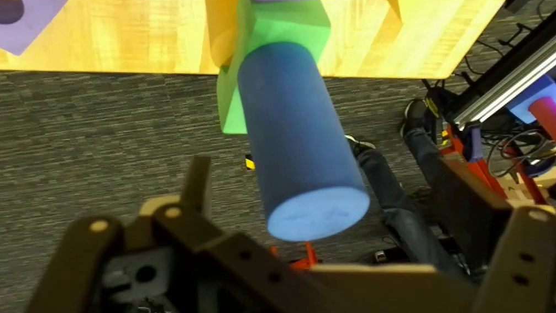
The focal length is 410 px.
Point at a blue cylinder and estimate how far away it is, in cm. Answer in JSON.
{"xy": [309, 178], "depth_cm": 13.9}
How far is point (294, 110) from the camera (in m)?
0.158
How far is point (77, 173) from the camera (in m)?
2.435
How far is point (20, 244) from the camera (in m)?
2.996
